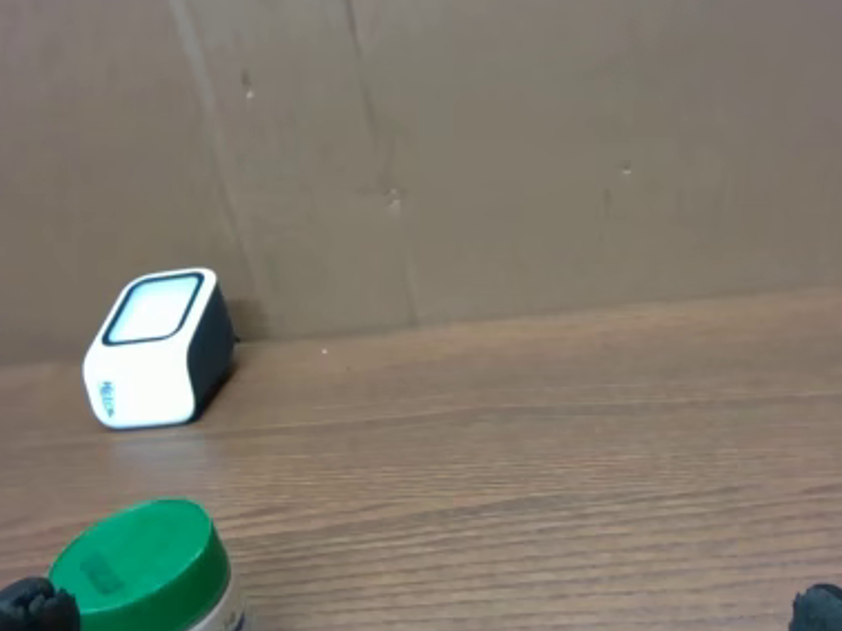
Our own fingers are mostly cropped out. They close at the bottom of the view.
teleop check: sideways distance from claw to the green lid?
Answer: left 11.7 cm
Compute the depth of the green lid in camera coordinates.
Answer: 27.7 cm
